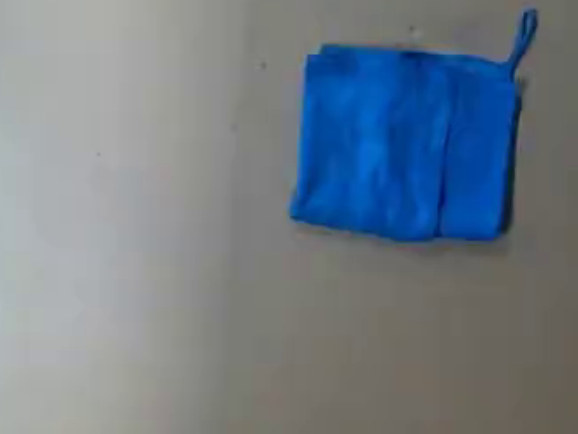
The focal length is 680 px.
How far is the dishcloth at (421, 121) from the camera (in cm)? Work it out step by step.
Actual size ≈ 17.6 cm
Edge pixels: (300, 110), (516, 130)
Size in pixels = √((516 - 300)² + (130 - 110)²) = 217 px
Distance from the camera = focal length · actual size / size in pixels = 680 · 17.6 / 217 = 55.2 cm
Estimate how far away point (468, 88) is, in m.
0.549
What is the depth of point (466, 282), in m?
0.575
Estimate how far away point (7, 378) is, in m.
0.594
